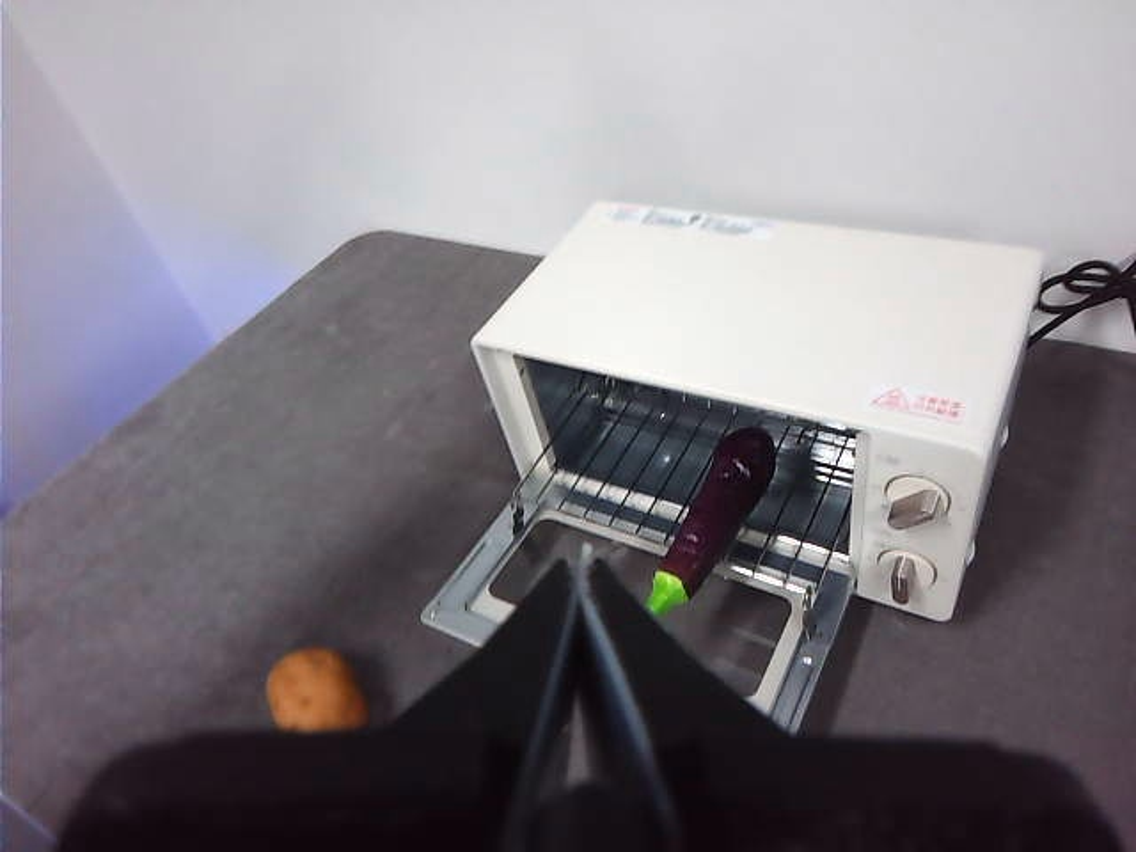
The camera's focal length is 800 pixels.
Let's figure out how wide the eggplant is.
3.6 centimetres.
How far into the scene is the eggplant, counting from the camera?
57.9 centimetres.
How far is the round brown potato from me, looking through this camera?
57.7 centimetres.
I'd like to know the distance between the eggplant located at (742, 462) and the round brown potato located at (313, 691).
35.1 centimetres.
